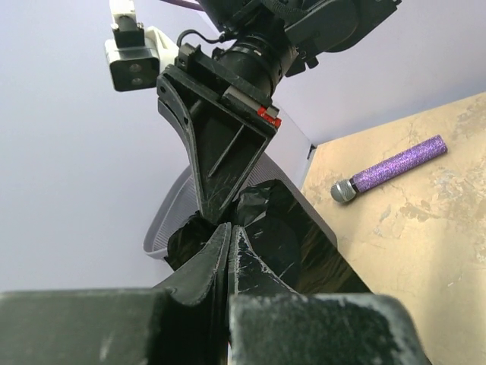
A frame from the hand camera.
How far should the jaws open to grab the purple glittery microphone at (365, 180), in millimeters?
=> 38 mm
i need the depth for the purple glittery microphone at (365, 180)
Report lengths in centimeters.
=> 63.2 cm or so.
